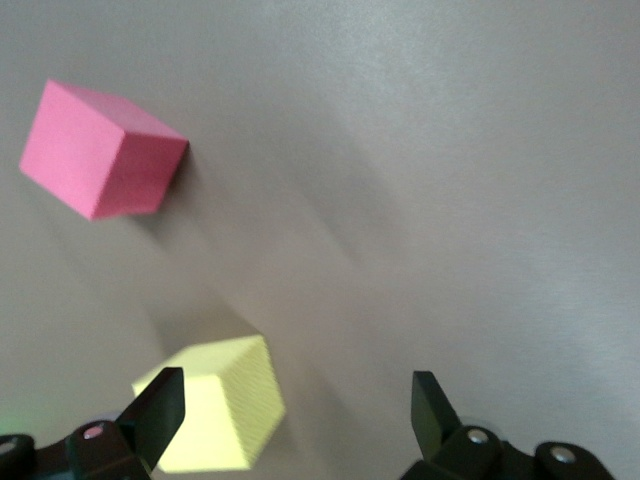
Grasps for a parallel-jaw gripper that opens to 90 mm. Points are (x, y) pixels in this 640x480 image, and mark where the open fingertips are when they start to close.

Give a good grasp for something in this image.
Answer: [[100, 82], [119, 222]]

